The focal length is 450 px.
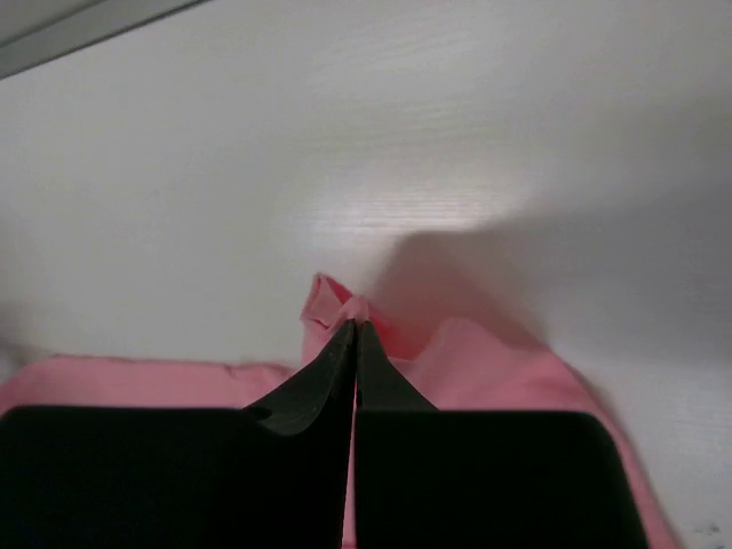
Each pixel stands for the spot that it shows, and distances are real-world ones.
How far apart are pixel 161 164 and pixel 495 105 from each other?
8.41 inches

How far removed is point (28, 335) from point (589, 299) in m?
0.495

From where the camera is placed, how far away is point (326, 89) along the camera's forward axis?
0.227m

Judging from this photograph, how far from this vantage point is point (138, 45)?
0.270 metres

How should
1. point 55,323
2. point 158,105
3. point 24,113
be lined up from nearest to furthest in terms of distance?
point 158,105 < point 24,113 < point 55,323

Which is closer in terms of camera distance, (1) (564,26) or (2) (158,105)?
(1) (564,26)

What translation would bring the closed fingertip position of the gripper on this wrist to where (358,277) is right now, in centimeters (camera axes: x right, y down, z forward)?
(-0.4, -1.6, 10.0)

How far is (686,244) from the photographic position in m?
0.179

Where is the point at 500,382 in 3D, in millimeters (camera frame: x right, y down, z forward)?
(62, 56, 224)

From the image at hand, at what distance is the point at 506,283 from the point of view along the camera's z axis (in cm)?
21.5

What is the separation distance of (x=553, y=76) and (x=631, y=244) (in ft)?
0.254

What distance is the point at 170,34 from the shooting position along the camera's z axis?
0.258m

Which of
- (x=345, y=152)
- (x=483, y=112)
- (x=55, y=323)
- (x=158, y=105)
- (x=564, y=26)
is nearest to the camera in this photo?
(x=564, y=26)

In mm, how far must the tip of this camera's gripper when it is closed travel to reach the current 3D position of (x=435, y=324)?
95

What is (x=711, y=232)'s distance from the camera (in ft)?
0.572

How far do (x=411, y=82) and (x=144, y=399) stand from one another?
13.09 inches

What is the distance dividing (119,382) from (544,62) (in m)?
0.396

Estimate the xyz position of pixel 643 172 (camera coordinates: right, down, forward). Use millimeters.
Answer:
(107, -40, 179)

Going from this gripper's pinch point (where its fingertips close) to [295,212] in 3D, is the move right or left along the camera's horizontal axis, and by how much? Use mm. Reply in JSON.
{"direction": "left", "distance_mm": 40}

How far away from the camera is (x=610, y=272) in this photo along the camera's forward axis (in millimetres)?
194

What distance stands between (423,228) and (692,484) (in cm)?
17.1

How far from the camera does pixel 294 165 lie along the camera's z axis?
24.7 centimetres

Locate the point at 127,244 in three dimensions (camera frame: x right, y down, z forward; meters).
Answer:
(-0.183, -0.020, 0.327)

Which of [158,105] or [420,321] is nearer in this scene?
[420,321]

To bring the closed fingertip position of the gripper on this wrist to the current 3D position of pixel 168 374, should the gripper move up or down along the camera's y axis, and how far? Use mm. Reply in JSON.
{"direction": "down", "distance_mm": 62}

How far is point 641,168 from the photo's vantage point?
17.9 cm

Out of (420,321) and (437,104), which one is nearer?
(437,104)
